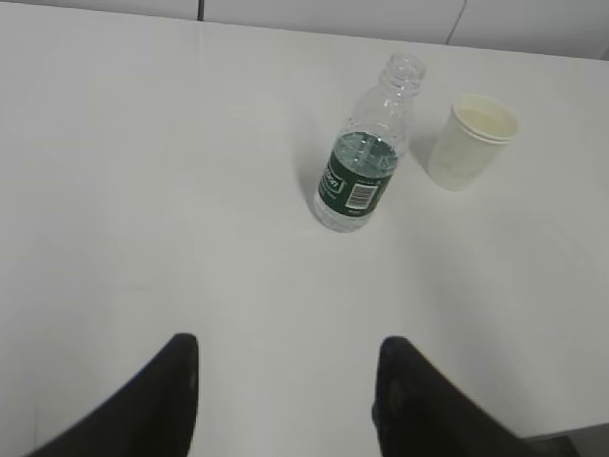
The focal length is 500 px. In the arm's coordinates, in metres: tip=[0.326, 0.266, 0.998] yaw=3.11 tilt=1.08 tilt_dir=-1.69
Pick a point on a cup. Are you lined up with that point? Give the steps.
Cup: pixel (472, 142)
Spot straight below the gripper: below the picture
Error right in the picture ≈ 0.217 m
Error up in the picture ≈ 0.340 m
Picture right, in the arm's axes = (cos(yaw), sin(yaw)) = (cos(3.11), sin(3.11)) = (-1.000, 0.032)
Picture up, in the arm's axes = (-sin(yaw), cos(yaw)) = (-0.032, -1.000)
Move = error right × picture right + error up × picture up = 0.217 × (-1.000, 0.032) + 0.340 × (-0.032, -1.000) = (-0.228, -0.333) m
Target = tip + move = (0.326, 0.266) + (-0.228, -0.333) = (0.098, -0.067) m
Length of the move = √((-0.228)² + (-0.333)²) = 0.404 m
Lined up (within 0.02 m)? 0.404 ≥ 0.02, so no
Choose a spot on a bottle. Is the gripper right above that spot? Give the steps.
Bottle: pixel (362, 170)
Spot straight below the gripper: below the picture
Error right in the picture ≈ 0.091 m
Error up in the picture ≈ 0.259 m
Picture right, in the arm's axes = (cos(yaw), sin(yaw)) = (cos(3.11), sin(3.11)) = (-1.000, 0.032)
Picture up, in the arm's axes = (-sin(yaw), cos(yaw)) = (-0.032, -1.000)
Move = error right × picture right + error up × picture up = 0.091 × (-1.000, 0.032) + 0.259 × (-0.032, -1.000) = (-0.099, -0.256) m
Target = tip + move = (0.326, 0.266) + (-0.099, -0.256) = (0.227, 0.010) m
Length of the move = √((-0.099)² + (-0.256)²) = 0.274 m
Lined up (within 0.02 m)? 0.274 ≥ 0.02, so no
